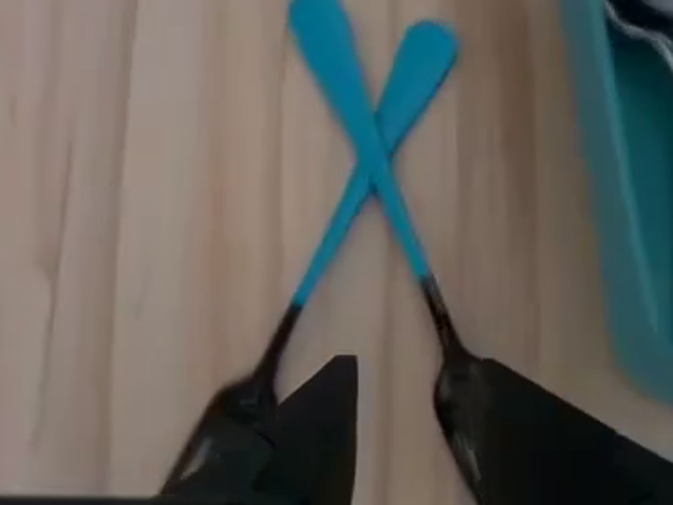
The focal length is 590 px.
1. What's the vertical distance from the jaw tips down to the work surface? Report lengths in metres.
0.089
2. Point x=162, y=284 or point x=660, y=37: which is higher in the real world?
point x=660, y=37
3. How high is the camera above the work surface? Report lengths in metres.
0.200
